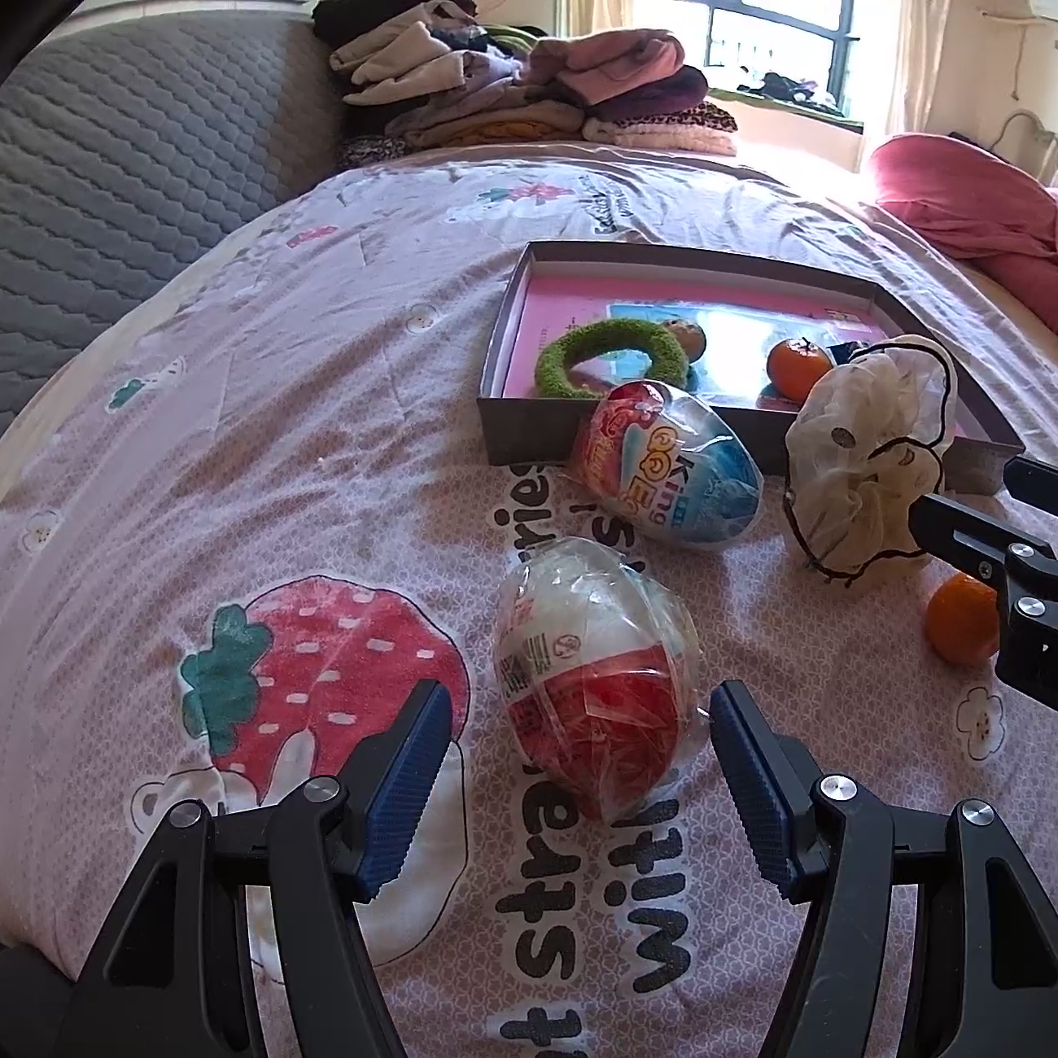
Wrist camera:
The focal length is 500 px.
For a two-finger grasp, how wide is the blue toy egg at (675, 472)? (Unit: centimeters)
Something like 6.8 centimeters.
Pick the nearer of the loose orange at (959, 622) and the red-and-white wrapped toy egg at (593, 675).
Going with the red-and-white wrapped toy egg.
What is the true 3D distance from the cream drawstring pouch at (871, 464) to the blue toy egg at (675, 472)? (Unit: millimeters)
Best guess: 83 millimeters.
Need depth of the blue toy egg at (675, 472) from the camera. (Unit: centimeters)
Close to 15.7 centimeters.
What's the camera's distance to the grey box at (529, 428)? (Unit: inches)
Close to 8.2 inches.
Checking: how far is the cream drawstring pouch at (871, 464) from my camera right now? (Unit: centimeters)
The camera is 16.9 centimeters from the cream drawstring pouch at (871, 464).
